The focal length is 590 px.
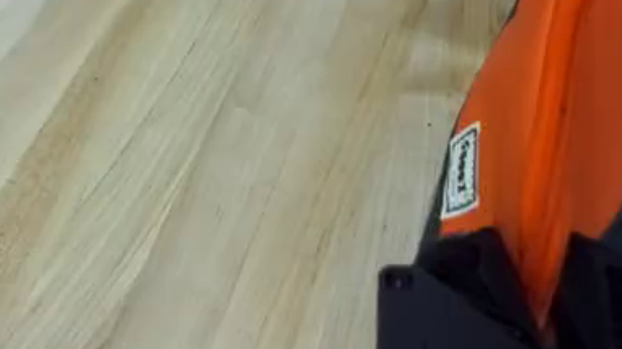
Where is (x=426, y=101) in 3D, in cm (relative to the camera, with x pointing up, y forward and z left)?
(3.8, 30.5, -6.0)

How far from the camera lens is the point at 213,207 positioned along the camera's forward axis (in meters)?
0.29

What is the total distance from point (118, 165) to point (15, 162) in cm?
5.6

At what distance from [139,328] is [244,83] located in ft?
0.46

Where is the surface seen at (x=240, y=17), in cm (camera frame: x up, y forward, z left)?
(9.2, 36.0, 4.0)

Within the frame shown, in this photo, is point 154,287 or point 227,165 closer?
point 154,287

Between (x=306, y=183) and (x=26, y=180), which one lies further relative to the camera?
(x=26, y=180)

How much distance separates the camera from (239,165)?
0.30 meters

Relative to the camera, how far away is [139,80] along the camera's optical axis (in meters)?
0.34

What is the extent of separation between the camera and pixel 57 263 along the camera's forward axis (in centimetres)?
29.1

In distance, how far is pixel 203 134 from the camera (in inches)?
12.49

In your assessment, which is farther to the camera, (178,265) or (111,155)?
(111,155)

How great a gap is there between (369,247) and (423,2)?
0.515 ft

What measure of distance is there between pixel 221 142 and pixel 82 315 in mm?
104

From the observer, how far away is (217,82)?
1.099 feet

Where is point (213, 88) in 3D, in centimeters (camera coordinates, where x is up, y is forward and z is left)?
(4.6, 33.3, 5.2)

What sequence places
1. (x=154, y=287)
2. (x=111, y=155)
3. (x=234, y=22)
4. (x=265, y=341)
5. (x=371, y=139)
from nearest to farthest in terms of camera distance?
(x=265, y=341) → (x=154, y=287) → (x=371, y=139) → (x=111, y=155) → (x=234, y=22)

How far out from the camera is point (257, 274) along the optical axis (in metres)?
0.27

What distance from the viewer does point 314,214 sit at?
11.07 inches

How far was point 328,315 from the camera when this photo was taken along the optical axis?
25.4 cm

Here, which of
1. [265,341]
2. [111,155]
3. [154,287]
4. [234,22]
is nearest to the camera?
[265,341]

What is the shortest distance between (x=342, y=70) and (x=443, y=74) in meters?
0.06

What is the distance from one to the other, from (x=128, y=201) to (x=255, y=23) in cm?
12.7
